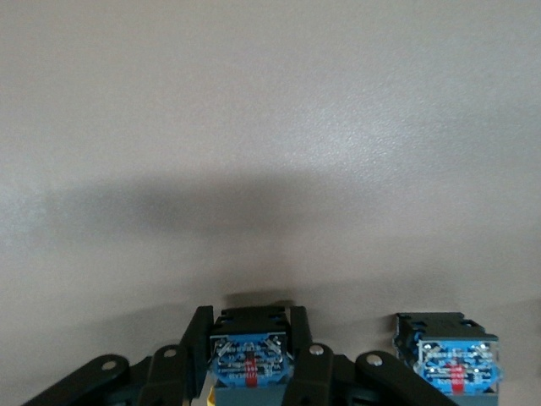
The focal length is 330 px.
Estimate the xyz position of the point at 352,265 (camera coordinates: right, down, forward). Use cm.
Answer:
(3.8, 2.9, 15.8)

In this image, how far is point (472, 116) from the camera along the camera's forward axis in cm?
15.0

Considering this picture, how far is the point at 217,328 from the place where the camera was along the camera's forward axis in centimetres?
14.7

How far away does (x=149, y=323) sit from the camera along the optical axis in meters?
0.17

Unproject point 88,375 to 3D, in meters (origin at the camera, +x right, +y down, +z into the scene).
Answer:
(-0.058, 0.054, 0.103)

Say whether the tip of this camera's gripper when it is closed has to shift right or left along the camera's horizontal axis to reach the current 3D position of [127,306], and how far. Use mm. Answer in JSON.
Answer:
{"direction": "left", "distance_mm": 63}

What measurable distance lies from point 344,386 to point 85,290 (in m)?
0.13

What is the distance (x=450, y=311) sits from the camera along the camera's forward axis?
0.16m

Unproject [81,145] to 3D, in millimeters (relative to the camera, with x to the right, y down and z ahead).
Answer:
(-93, -28, 158)

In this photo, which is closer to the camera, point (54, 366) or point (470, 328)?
point (470, 328)

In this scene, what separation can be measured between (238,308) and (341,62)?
127 mm

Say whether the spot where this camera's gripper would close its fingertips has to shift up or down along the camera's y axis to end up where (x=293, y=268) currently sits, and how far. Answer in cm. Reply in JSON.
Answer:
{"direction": "up", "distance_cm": 2.8}

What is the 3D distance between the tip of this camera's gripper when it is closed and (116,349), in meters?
0.07

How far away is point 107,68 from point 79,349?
142mm

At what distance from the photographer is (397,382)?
0.10m

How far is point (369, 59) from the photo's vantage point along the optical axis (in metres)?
0.15

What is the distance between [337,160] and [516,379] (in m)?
0.14

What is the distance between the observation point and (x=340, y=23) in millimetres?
149

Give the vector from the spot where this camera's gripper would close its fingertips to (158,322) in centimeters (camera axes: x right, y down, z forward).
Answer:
(-4.7, 0.0, 0.0)

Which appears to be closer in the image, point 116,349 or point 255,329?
point 255,329

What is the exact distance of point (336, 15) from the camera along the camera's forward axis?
148 mm

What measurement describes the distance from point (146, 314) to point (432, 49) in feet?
0.61

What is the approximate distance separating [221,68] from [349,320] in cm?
13.6

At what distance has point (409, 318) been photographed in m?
0.15
